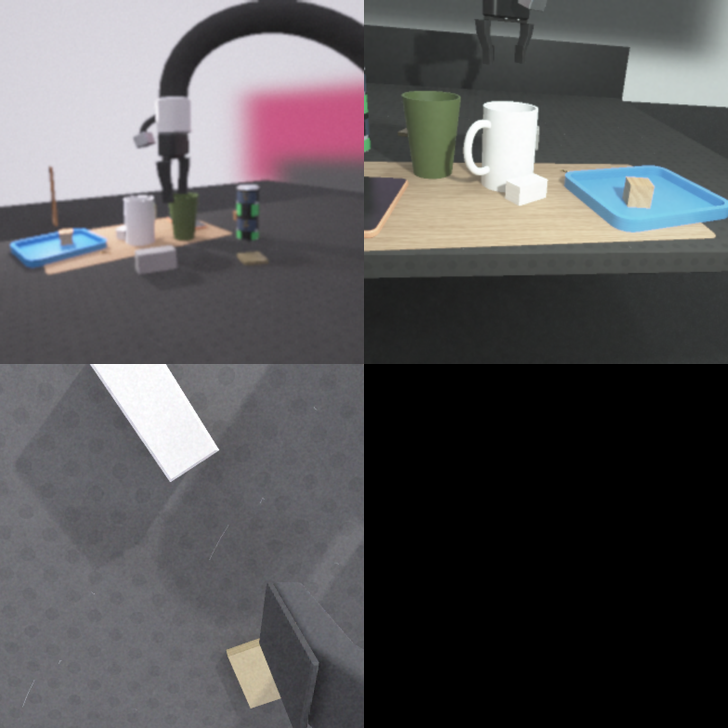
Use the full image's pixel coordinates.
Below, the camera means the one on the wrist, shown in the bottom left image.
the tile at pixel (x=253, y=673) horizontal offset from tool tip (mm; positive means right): 79
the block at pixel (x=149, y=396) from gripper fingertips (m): 0.12
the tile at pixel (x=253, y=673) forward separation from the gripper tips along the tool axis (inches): 5
